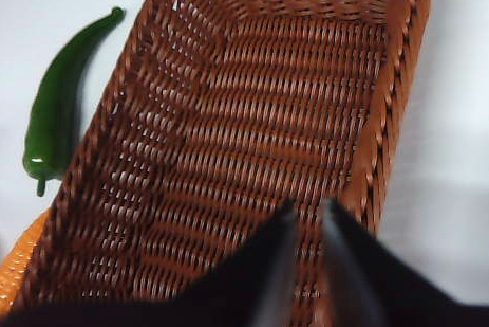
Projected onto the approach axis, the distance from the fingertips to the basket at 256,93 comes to 0.211 metres.
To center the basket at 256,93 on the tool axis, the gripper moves 0.038 metres to the left and 0.031 metres down.
